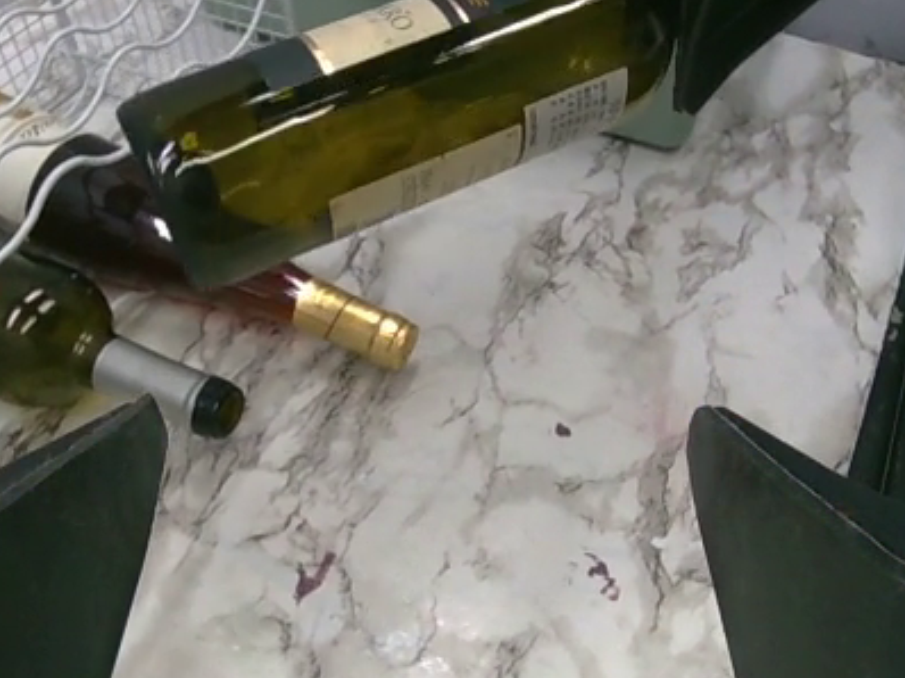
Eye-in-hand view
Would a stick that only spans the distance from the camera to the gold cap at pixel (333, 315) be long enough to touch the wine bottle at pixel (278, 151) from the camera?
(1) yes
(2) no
1
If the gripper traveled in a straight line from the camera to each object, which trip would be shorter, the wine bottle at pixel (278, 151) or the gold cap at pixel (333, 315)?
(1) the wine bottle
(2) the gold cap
1
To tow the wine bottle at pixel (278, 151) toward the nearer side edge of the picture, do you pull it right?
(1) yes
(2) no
2
